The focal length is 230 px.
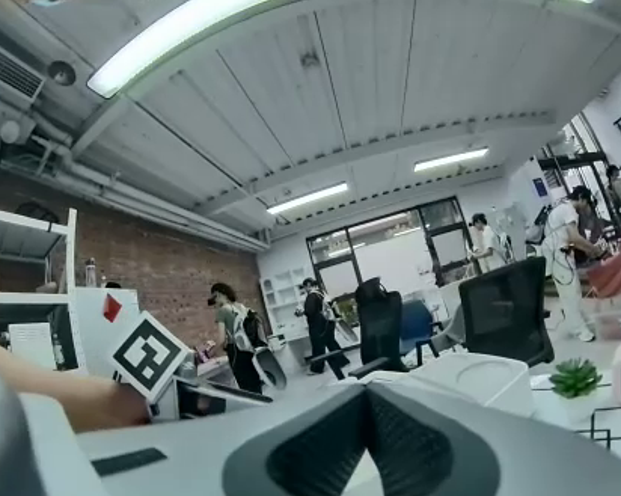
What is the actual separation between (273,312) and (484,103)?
15.492 feet

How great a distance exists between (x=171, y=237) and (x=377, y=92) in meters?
3.004

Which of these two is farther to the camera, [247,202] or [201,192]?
[247,202]

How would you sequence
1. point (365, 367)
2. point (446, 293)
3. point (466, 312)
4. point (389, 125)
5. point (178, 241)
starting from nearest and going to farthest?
point (466, 312) < point (365, 367) < point (446, 293) < point (389, 125) < point (178, 241)

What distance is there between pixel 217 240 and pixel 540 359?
4.126 m

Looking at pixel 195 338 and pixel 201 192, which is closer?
pixel 195 338

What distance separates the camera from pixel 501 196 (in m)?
3.383

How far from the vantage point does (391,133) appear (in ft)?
8.692

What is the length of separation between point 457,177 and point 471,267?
1844 mm

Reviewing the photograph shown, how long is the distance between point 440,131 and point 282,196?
8.398 feet

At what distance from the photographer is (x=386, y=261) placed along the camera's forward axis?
3.932 m

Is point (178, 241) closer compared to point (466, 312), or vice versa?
point (466, 312)

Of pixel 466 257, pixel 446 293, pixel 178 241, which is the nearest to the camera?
pixel 446 293

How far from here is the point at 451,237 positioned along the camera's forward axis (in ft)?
12.073

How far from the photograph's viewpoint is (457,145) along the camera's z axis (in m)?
2.961

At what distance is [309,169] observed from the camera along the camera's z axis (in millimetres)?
2940

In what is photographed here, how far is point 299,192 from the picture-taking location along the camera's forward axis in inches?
147.05

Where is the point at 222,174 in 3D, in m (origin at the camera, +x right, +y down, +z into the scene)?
(-1.125, -0.925, 2.863)

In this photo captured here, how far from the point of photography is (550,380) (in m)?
0.166

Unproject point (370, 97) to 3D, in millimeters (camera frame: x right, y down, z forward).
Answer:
(532, -1551, 2064)

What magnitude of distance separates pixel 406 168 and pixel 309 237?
216.5 centimetres

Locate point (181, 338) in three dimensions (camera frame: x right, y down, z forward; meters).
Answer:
(-1.588, 1.035, 2.557)

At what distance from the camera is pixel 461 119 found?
2.412 metres
